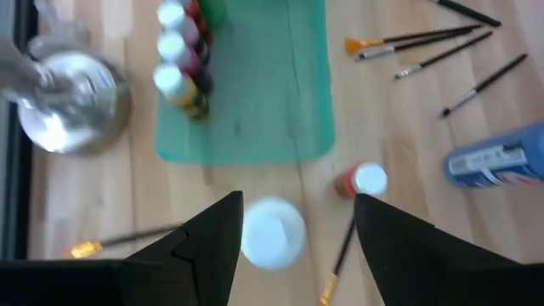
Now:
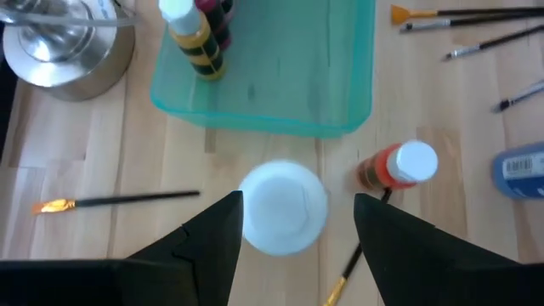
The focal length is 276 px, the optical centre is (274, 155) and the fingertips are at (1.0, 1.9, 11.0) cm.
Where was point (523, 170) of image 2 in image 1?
[462, 168]
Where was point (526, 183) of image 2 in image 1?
[467, 177]
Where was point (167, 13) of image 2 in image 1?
[160, 85]
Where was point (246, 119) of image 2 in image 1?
[236, 156]
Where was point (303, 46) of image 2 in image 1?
[275, 84]
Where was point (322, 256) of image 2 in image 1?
[315, 258]
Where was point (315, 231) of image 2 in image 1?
[298, 246]
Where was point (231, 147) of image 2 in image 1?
[227, 178]
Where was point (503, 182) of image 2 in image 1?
[452, 177]
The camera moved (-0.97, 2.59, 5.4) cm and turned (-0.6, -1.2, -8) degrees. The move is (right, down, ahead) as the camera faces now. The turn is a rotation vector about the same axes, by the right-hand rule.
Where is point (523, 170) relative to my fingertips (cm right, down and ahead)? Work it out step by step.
Same point in image 1: (462, 168)
Lens distortion: small
Corrected for the turn = (462, 168) rotated by (0.6, 1.2, 8) degrees = (467, 192)
Parallax in x = 467 − 523 = -56 px
Pixels from centre = 467 − 274 = 193 px
Depth = (focal length × move right − pixels from centre × move ahead) / parallax = (276 × (-0.97) − 193 × 5.4) / (-56) = (-267.72 − 1042.2) / (-56) = -1309.92 / (-56) = 23.4 cm
Right of the camera ≈ 21.4 cm
Down from the camera ≈ 1.3 cm
Offset = (right, down, depth) − fingertips = (21.4, 1.3, 23.4) − (1.0, 1.9, 11.0) = (20.4, -0.6, 12.4) cm
Between the fingers? no
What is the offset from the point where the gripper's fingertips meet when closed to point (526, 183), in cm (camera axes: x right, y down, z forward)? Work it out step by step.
Same point in image 1: (467, 177)
Lens distortion: small
Corrected for the turn = (467, 177) rotated by (0.6, 1.2, 8) degrees = (471, 202)
Parallax in x = 471 − 526 = -55 px
Pixels from centre = 471 − 274 = 197 px
Depth = (focal length × move right − pixels from centre × move ahead) / parallax = (276 × (-0.97) − 197 × 5.4) / (-55) = (-267.72 − 1063.8) / (-55) = -1331.52 / (-55) = 24.2 cm
Right of the camera ≈ 22.4 cm
Down from the camera ≈ 2.4 cm
Offset = (right, down, depth) − fingertips = (22.4, 2.4, 24.2) − (1.0, 1.9, 11.0) = (21.4, 0.5, 13.2) cm
Between the fingers? no
